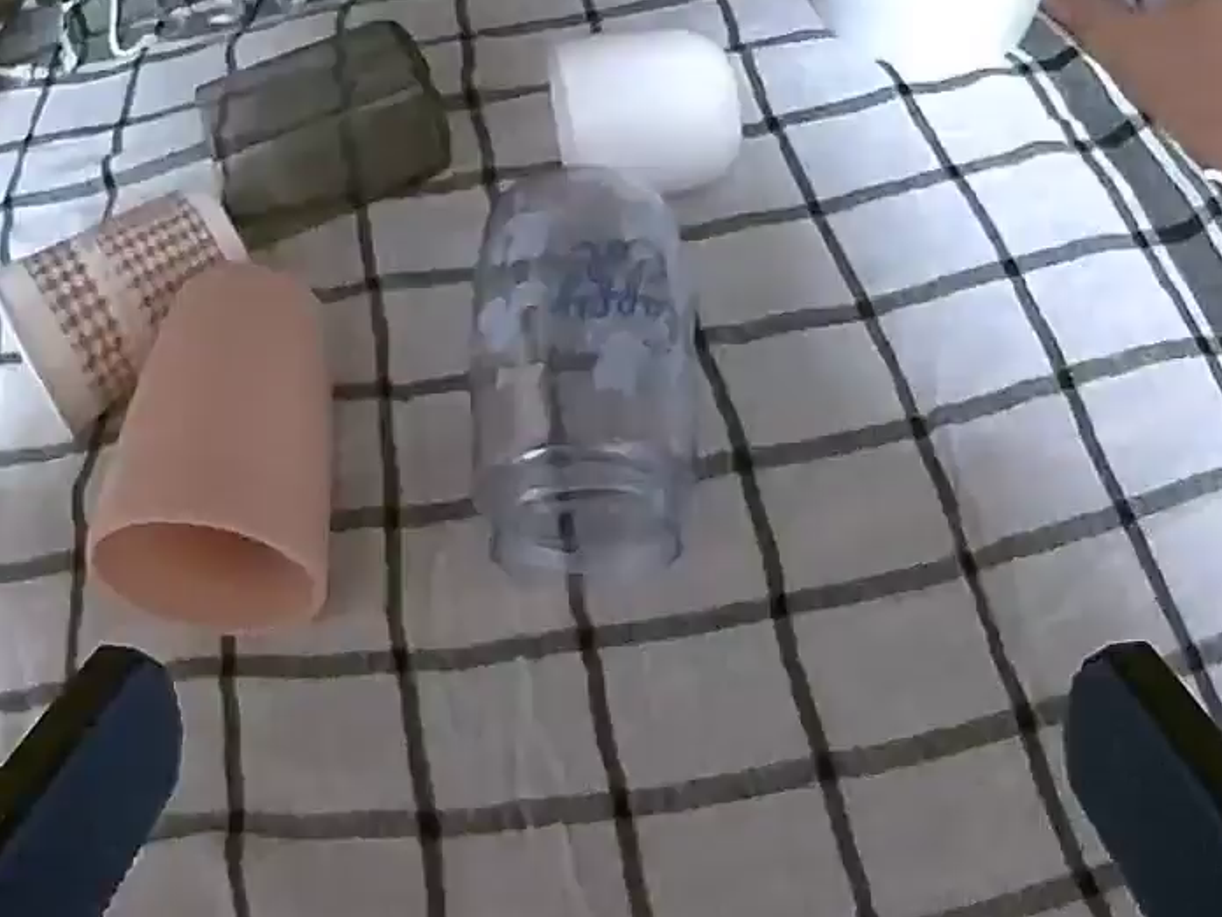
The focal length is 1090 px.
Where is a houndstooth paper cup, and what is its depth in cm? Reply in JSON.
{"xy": [81, 304], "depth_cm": 35.0}
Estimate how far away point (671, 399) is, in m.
0.306
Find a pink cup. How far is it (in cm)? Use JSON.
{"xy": [248, 368], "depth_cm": 32.2}
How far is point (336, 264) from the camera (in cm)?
42.3
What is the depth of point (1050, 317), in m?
0.369
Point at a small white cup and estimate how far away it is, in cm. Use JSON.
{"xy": [648, 106], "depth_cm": 38.1}
